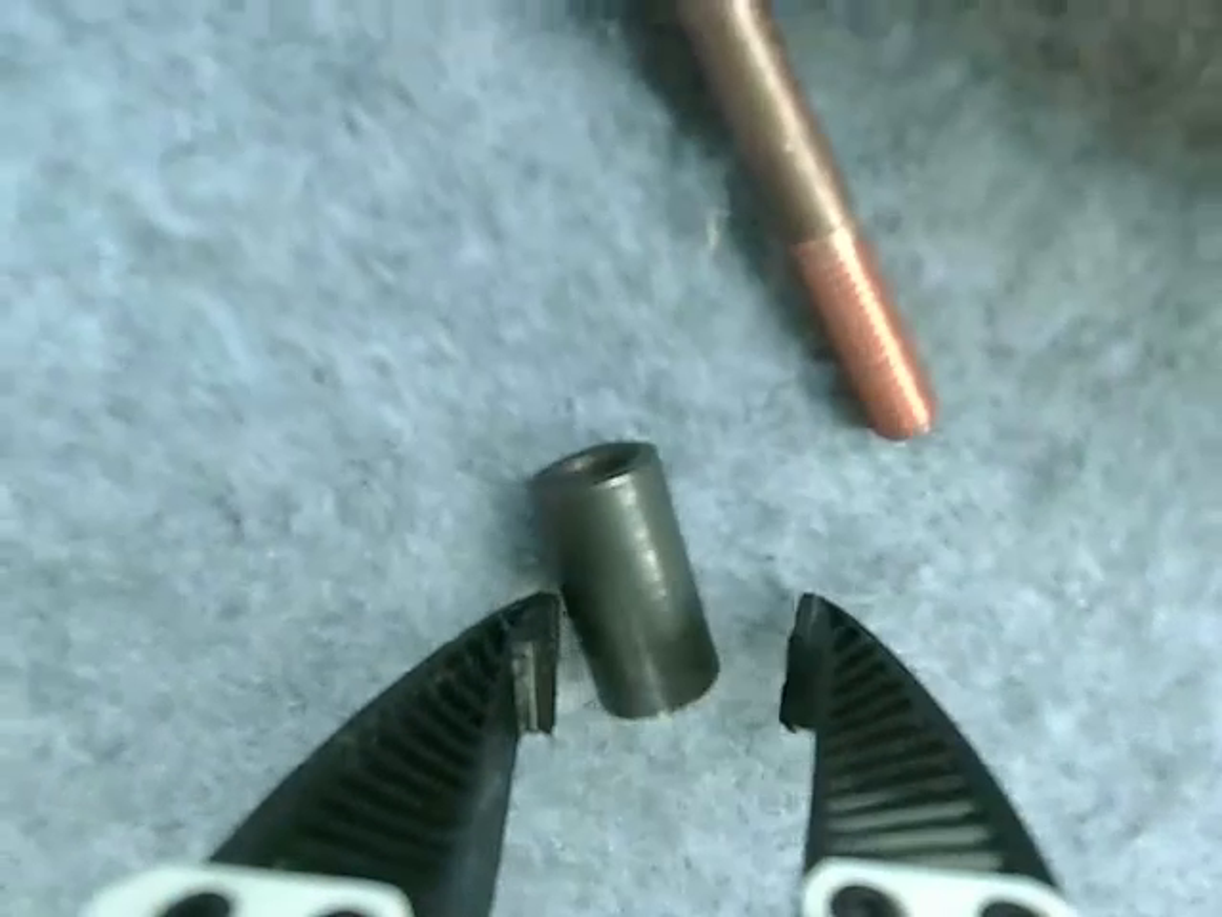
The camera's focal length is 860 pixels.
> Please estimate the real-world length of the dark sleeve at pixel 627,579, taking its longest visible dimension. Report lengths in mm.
36 millimetres
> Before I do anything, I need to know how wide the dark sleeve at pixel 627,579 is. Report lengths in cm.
1.7 centimetres
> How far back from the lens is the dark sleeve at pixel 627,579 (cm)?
10.8 centimetres
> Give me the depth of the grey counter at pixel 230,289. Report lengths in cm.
11.4 centimetres
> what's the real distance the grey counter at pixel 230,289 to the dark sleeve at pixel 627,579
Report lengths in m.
0.064 metres
